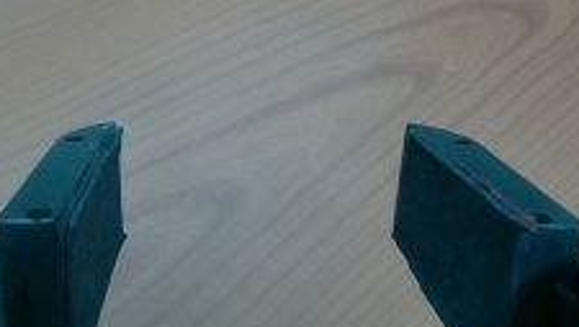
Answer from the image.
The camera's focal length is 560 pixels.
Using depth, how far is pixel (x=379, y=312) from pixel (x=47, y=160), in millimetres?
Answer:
~120mm
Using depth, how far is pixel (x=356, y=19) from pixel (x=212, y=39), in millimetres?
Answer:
~65mm
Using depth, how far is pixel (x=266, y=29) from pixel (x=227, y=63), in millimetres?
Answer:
~26mm
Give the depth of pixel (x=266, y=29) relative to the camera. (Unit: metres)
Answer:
That's 0.229m.
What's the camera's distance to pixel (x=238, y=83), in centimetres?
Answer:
Around 21.1cm.
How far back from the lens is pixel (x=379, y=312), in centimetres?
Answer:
It's 17.5cm away.
